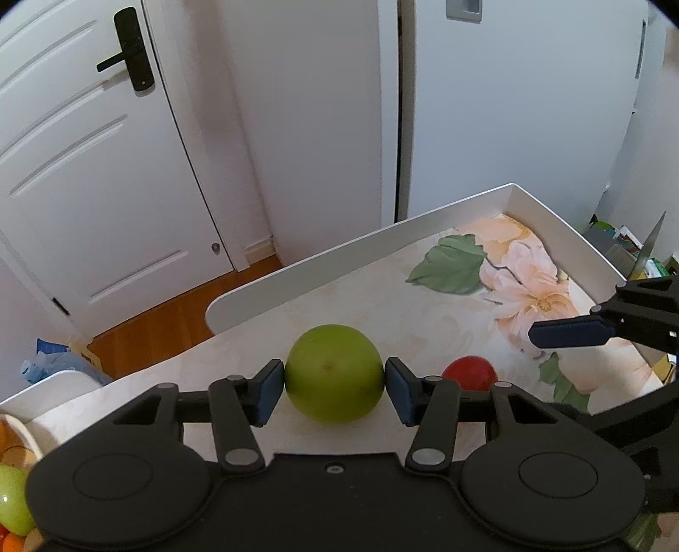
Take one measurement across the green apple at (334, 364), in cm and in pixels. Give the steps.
Real size ≈ 4.7 cm
Opposite edges: (334, 324), (334, 423)
Apparent size = 423 − 324 = 99 px
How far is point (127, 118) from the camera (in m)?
0.67
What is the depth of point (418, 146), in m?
0.26
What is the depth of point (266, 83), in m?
0.46
